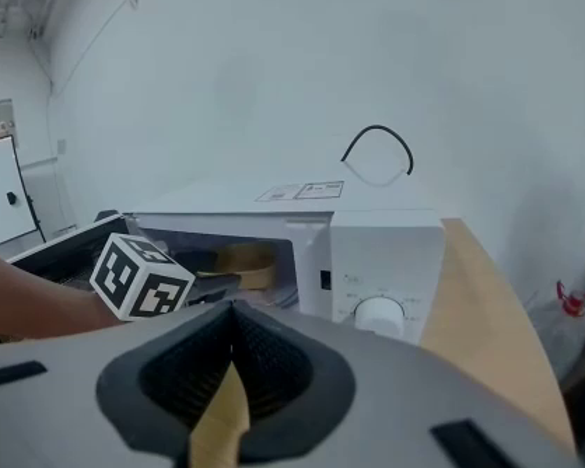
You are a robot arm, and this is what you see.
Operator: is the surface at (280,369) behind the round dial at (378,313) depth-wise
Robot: No
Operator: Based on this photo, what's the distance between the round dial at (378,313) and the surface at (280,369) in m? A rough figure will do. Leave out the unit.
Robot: 0.12
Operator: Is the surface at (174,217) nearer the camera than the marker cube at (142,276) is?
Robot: No
